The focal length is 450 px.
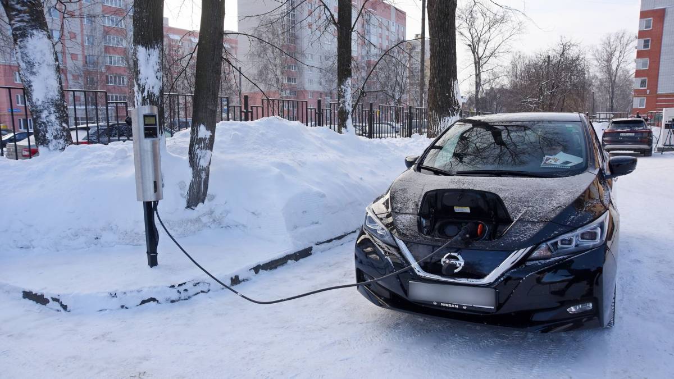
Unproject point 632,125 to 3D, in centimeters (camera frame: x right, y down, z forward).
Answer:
(1254, -272, 1906)

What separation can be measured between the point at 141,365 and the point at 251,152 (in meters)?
4.55

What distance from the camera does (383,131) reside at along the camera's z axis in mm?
16969

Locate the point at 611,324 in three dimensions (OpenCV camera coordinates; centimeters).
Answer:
(194, 95, 317)

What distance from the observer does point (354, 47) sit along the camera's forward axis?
69812 mm

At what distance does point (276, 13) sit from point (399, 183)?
11714 mm

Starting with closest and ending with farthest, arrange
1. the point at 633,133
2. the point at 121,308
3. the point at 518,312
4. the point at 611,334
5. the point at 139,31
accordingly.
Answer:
1. the point at 518,312
2. the point at 611,334
3. the point at 121,308
4. the point at 139,31
5. the point at 633,133

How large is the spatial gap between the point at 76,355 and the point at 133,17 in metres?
4.44

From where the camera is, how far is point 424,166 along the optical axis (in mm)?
4383

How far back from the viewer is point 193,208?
19.2ft

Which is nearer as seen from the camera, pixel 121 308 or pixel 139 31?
pixel 121 308

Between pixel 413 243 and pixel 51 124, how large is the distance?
21.2ft

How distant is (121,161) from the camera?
6.38 metres

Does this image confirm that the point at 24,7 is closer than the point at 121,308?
No

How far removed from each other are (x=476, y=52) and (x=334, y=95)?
117 ft

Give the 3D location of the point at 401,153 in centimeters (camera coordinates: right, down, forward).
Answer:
(171, -96, 1185)

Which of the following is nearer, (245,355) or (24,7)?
(245,355)

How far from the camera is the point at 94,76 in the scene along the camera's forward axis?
47750 millimetres

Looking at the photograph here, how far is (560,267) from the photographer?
9.04 ft

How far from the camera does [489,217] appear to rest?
310 centimetres

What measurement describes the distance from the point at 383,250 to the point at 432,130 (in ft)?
24.9

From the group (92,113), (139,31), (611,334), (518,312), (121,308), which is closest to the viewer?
(518,312)

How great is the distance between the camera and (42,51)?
6.90 meters
